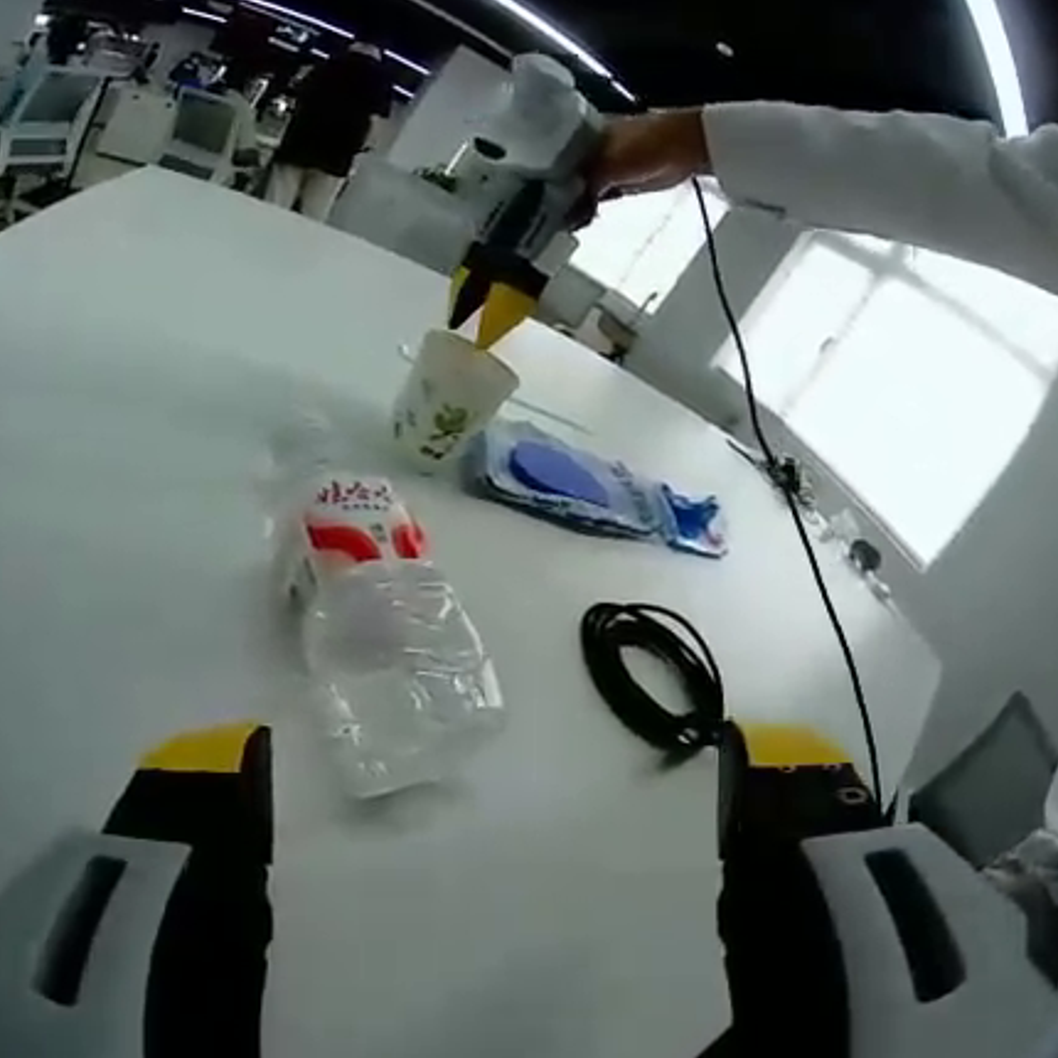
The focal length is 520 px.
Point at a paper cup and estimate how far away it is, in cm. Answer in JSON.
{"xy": [456, 389], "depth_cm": 31.1}
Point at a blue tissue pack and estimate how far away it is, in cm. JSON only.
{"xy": [520, 468], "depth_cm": 41.3}
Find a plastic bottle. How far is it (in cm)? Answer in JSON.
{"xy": [407, 692], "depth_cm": 16.2}
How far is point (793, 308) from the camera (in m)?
2.493
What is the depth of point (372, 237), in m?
1.456
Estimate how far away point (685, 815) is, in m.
0.219
